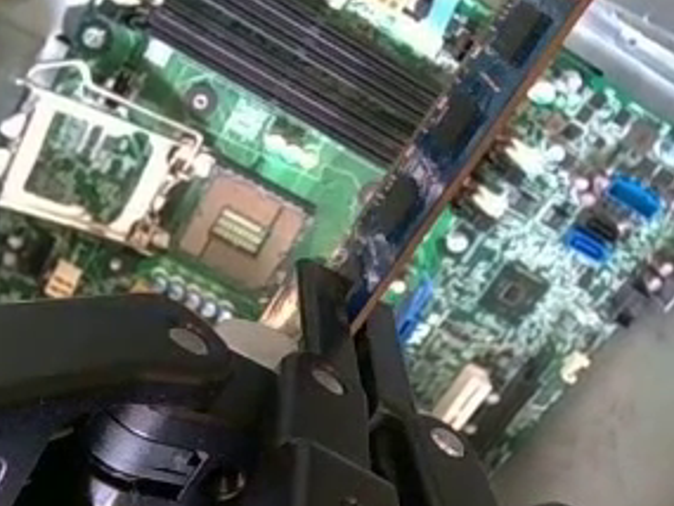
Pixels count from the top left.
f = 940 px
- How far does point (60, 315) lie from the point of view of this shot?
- ~10.4 cm
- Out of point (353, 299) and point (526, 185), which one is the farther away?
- point (526, 185)
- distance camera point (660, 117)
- ~36.6 cm
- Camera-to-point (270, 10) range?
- ~33.5 cm
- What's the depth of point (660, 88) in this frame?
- ~36.7 cm
